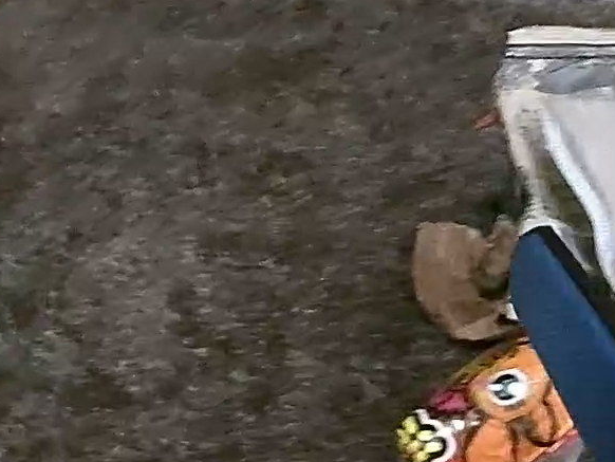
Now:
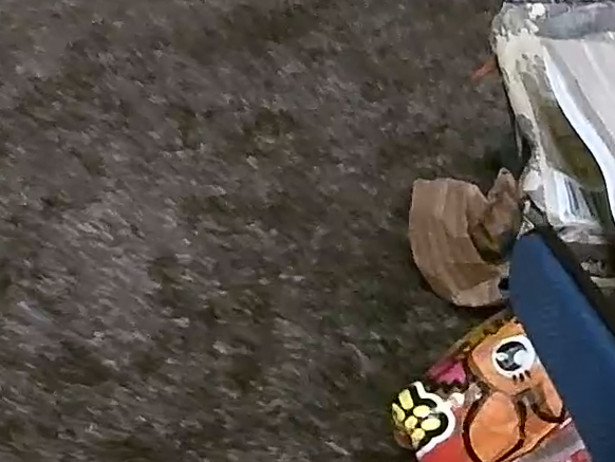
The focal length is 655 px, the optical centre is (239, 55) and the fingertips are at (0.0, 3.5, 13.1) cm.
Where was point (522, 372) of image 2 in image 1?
[515, 402]
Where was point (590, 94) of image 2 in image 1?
[583, 147]
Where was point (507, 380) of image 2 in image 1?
[502, 408]
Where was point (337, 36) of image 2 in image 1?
[345, 78]
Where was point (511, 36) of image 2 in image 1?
[513, 90]
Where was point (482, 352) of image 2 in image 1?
[479, 383]
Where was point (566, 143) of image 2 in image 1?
[560, 192]
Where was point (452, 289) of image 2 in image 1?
[452, 324]
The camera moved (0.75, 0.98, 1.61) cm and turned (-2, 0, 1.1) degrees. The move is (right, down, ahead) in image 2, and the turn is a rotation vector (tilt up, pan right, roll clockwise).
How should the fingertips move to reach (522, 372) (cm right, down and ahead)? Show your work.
In image 1: (515, 402)
Lens distortion: too large to triangulate
Depth by eye ≈ 14.2 cm
Right of the camera ≈ 7.2 cm
Down from the camera ≈ 8.1 cm
Offset = (right, down, depth) - fingertips = (7.2, 8.1, 14.2) - (0.0, 3.5, 13.1) = (7.2, 4.6, 1.1) cm
Between the fingers? no
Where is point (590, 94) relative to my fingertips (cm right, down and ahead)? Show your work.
In image 1: (583, 147)
Lens distortion: too large to triangulate
Depth by eye ≈ 17.6 cm
Right of the camera ≈ 10.5 cm
Down from the camera ≈ 1.2 cm
Offset = (right, down, depth) - fingertips = (10.5, 1.2, 17.6) - (0.0, 3.5, 13.1) = (10.5, -2.3, 4.5) cm
Between the fingers? no
